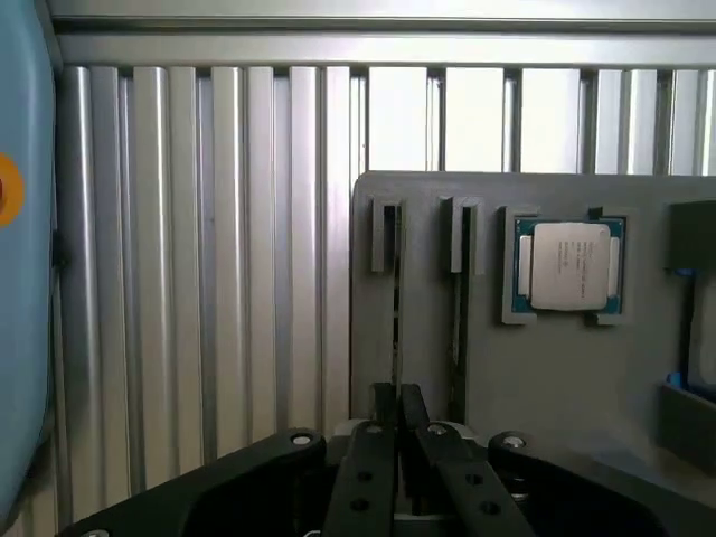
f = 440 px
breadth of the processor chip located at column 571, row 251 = 0.038 m
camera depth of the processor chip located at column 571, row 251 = 0.209 m
